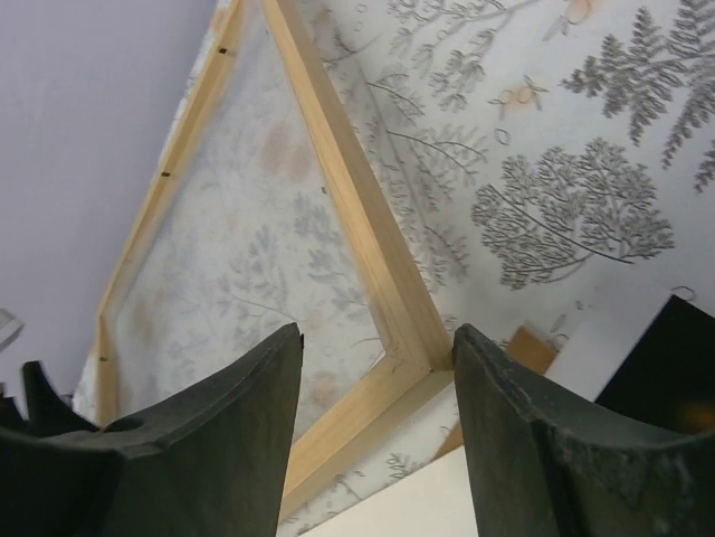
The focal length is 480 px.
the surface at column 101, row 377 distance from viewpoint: 54 cm
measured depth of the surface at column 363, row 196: 18 cm
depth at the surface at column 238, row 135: 39 cm
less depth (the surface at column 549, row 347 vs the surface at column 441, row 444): the surface at column 549, row 347
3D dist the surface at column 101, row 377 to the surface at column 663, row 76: 58 cm
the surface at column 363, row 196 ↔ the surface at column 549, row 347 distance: 8 cm
